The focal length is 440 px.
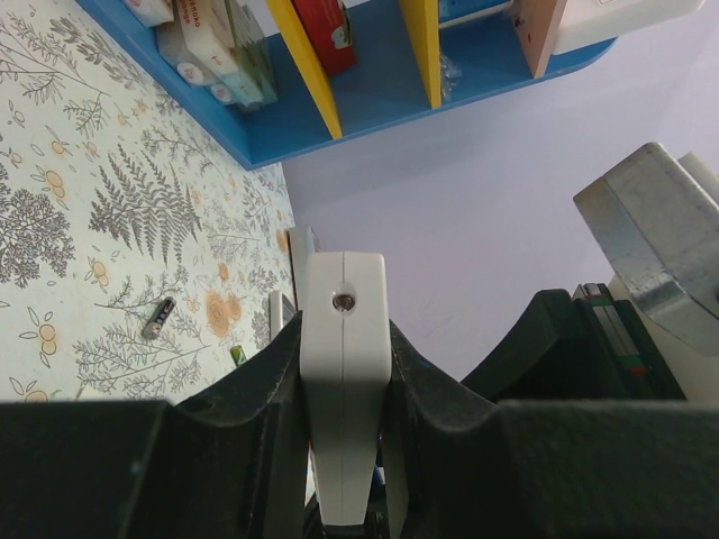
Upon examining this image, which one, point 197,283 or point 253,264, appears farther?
point 253,264

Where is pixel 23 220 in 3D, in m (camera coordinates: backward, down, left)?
(-0.235, -0.029, 0.177)

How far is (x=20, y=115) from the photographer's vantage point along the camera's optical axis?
9.89 inches

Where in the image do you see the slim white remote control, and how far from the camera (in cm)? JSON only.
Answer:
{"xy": [275, 312], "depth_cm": 56.1}

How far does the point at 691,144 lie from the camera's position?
739mm

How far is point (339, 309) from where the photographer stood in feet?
0.354

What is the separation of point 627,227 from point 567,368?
0.065 meters

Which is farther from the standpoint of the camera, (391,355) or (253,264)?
(253,264)

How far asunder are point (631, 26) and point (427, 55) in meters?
0.237

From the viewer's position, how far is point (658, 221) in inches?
3.90

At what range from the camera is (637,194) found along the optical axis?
106mm

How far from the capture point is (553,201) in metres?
0.776

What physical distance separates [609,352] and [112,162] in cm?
33.7

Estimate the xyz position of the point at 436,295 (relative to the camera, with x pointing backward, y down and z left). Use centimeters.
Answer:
(-80.4, 4.1, -15.6)

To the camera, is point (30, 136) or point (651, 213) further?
point (30, 136)

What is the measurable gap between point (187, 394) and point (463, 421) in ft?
1.047

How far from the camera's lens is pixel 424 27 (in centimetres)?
44.8

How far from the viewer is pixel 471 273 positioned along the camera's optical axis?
2.609ft
